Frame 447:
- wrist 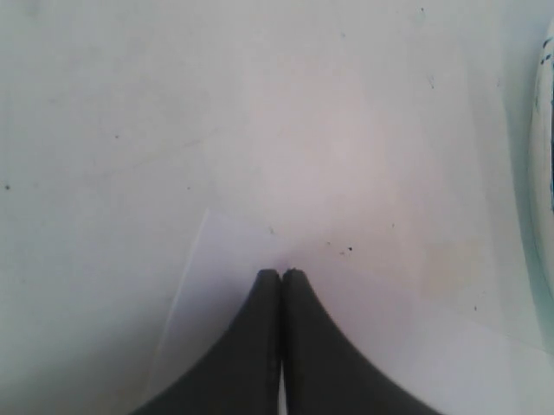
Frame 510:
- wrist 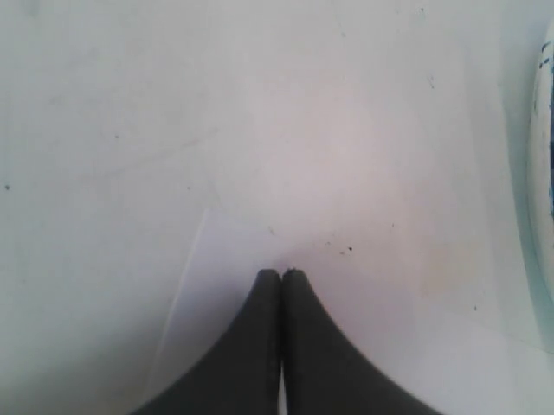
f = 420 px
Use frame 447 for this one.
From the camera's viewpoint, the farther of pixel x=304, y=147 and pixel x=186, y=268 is pixel x=304, y=147.
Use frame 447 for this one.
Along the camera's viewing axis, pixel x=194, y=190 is 11.7cm out.
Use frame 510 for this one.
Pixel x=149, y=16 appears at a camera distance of 11.6cm.
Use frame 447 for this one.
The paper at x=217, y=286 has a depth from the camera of 11.7cm.
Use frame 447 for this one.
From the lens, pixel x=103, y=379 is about 9.7cm away.
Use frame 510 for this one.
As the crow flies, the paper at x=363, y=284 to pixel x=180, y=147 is 8.3cm.
